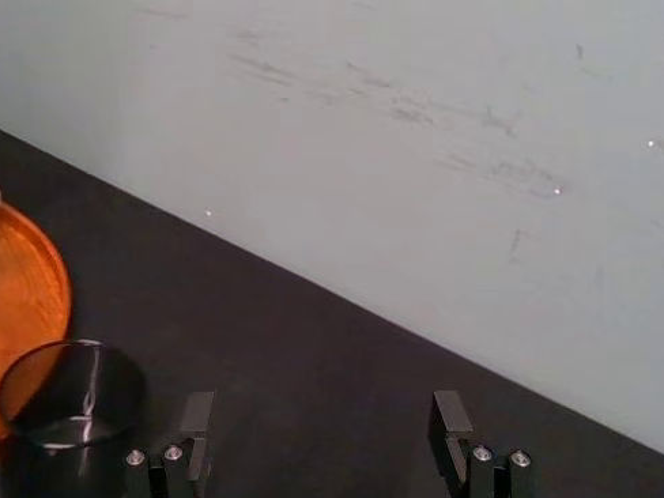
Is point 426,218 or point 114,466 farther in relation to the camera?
point 426,218

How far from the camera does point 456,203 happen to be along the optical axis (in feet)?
1.347

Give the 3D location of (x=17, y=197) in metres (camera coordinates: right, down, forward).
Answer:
(-0.275, -0.045, 0.453)

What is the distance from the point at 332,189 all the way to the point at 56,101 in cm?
30.0

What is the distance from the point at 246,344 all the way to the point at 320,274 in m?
0.117

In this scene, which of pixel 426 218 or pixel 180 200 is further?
pixel 180 200

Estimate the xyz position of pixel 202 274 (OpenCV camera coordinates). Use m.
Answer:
(-0.107, 0.021, 0.438)

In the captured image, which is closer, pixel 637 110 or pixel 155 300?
pixel 637 110

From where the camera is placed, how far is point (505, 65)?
1.197 feet

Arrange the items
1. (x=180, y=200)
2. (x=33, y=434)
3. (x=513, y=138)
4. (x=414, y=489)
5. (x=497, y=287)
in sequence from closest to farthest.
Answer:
(x=33, y=434) < (x=414, y=489) < (x=513, y=138) < (x=497, y=287) < (x=180, y=200)

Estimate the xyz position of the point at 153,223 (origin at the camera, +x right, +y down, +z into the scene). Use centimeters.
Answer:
(-16.3, -2.3, 48.1)

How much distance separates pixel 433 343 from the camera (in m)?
0.449

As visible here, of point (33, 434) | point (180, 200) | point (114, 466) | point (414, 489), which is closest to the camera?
point (114, 466)

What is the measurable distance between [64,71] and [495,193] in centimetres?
41.2

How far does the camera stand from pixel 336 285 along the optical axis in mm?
475

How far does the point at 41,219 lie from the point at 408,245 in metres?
0.306

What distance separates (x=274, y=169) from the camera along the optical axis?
45.6cm

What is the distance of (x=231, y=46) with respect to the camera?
0.430 meters

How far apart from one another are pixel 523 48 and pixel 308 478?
0.992 ft

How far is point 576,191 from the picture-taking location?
37.7 cm

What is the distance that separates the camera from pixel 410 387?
1.295ft

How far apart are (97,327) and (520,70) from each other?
1.090ft

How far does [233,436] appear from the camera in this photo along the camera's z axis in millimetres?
313
